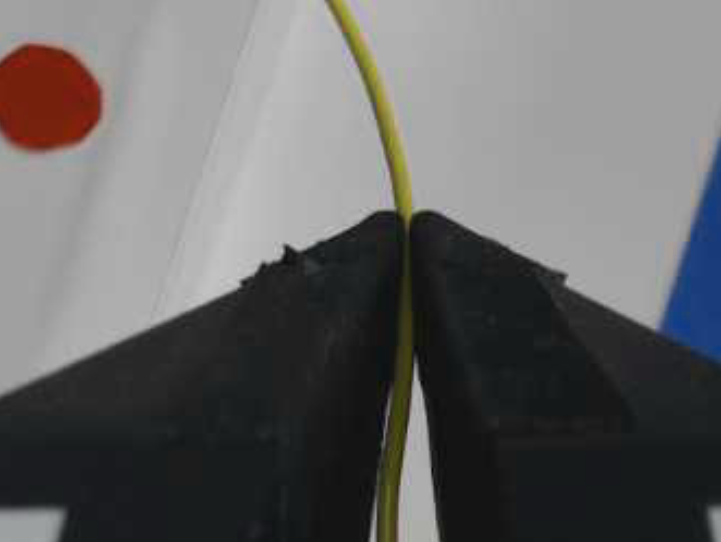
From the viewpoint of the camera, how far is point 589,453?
76 millimetres

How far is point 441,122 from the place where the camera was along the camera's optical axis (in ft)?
0.77

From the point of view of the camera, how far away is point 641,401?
3.33 inches

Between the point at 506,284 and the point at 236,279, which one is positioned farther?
the point at 236,279

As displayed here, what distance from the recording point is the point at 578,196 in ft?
0.79

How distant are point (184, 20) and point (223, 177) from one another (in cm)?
3.0

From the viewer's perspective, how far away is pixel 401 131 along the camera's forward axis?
23.4 centimetres

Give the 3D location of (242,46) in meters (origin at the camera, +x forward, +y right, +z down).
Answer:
(0.213, -0.018, -0.035)

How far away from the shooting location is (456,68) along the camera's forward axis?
233 millimetres

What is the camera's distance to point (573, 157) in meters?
0.24

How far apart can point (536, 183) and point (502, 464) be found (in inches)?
6.59

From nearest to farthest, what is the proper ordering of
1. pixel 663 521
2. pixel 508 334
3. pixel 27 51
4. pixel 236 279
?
1. pixel 663 521
2. pixel 508 334
3. pixel 27 51
4. pixel 236 279

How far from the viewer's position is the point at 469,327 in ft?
0.35

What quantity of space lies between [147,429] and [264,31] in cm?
14.9

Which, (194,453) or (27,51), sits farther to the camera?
(27,51)

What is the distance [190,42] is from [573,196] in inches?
2.88

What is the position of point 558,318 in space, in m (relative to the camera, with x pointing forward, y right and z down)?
(0.108, 0.015, 0.004)

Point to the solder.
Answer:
(336,11)
